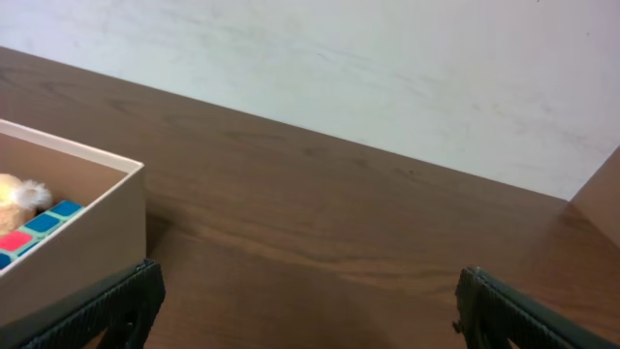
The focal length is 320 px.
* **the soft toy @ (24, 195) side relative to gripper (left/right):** left
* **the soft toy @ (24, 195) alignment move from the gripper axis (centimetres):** left 20.9 / down 3.9
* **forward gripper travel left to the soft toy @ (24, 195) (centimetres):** 12.9
